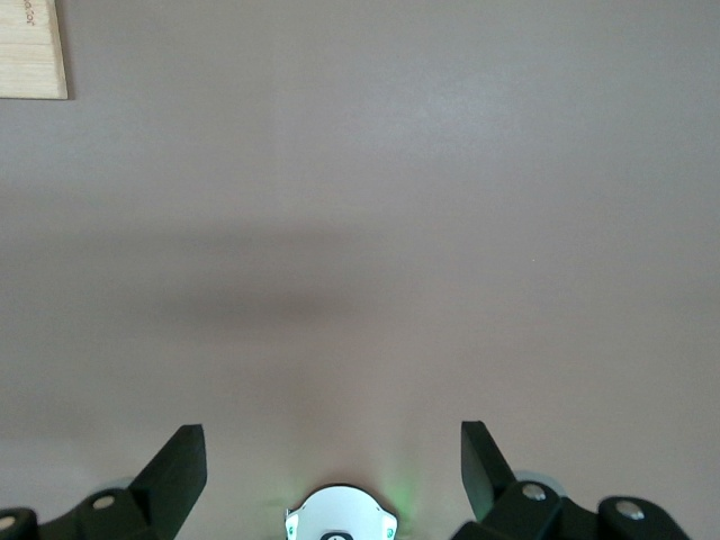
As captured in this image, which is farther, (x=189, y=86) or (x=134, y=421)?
(x=134, y=421)

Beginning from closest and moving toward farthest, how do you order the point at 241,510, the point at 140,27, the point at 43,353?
the point at 140,27 < the point at 43,353 < the point at 241,510

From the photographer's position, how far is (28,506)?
0.761 meters

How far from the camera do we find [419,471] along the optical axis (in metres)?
0.725

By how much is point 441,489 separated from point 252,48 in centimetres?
73.8

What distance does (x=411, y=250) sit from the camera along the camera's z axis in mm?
633

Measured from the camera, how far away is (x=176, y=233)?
0.634 meters

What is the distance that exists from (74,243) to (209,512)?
1.652 ft

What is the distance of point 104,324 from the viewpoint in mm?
672

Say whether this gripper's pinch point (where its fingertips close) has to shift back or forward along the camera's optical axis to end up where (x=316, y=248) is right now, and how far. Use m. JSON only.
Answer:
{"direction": "forward", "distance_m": 0.471}

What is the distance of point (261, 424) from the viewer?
71.0cm

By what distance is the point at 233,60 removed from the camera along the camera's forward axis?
0.574 meters

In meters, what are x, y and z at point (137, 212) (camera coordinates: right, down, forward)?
(-0.326, -0.087, 0.627)

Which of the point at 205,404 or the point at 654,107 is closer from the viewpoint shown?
the point at 654,107

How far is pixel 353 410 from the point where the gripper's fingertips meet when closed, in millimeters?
559

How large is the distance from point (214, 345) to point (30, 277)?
294mm

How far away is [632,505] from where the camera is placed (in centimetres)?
9.4

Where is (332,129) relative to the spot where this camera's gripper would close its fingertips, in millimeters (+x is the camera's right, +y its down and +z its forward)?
(-31, -254, 430)

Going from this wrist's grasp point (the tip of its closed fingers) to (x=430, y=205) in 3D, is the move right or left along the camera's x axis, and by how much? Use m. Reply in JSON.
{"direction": "right", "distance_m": 0.106}

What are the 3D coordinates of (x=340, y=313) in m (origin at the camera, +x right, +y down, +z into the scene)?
(-0.034, 0.063, 0.659)

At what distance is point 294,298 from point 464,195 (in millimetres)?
290

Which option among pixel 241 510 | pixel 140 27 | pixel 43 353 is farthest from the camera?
pixel 241 510

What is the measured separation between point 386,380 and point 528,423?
0.241 m

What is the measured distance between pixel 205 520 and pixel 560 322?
2.261 ft

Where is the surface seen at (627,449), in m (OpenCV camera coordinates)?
(0.432, 0.291, 0.705)

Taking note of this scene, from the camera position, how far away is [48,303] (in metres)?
0.665

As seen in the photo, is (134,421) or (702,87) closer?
(702,87)
